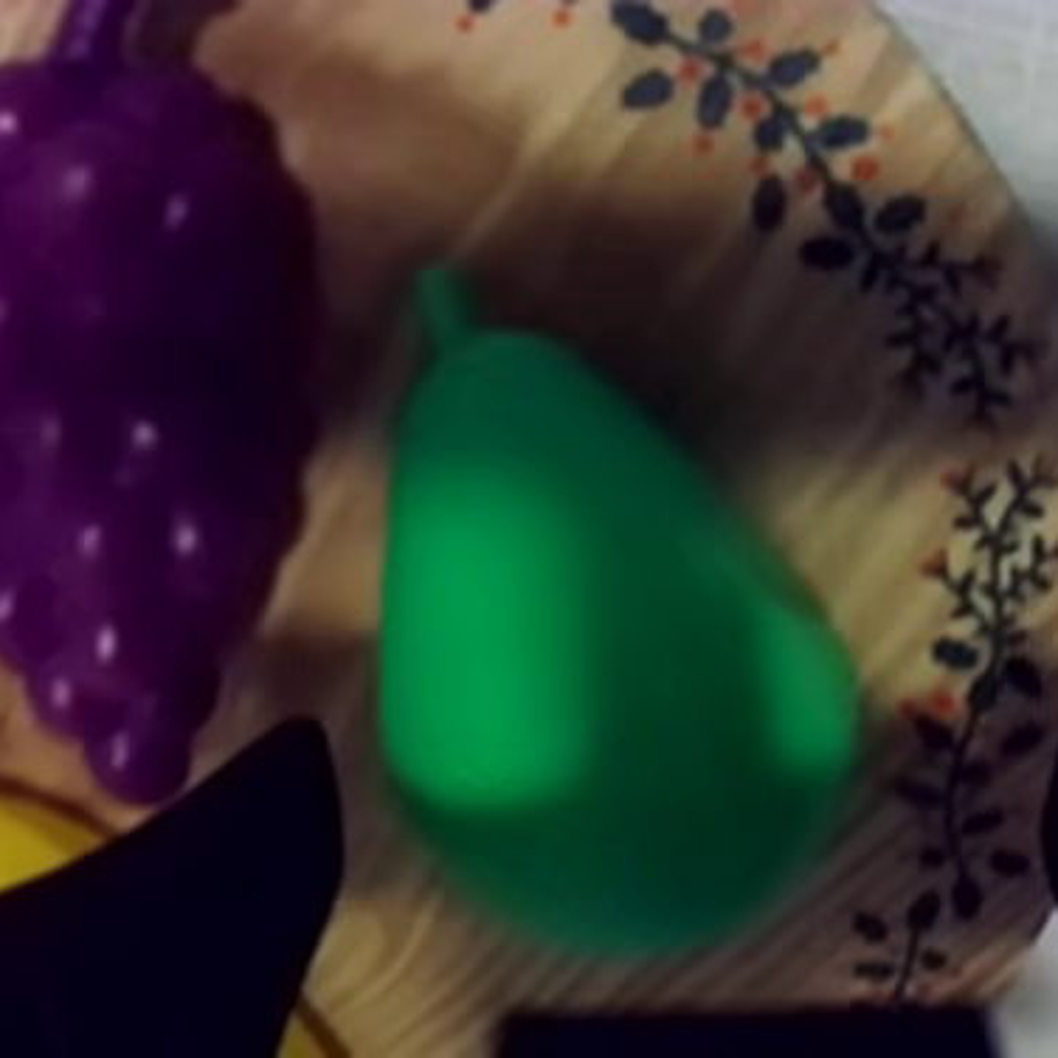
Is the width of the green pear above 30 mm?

yes

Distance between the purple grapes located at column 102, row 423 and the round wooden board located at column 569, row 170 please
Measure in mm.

About 78 mm apart.

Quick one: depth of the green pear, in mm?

The green pear sits about 122 mm away.

